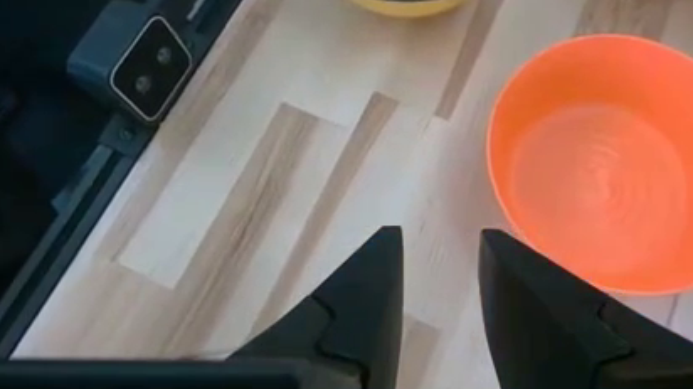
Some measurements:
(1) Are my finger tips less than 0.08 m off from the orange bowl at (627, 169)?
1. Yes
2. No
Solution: 2. No
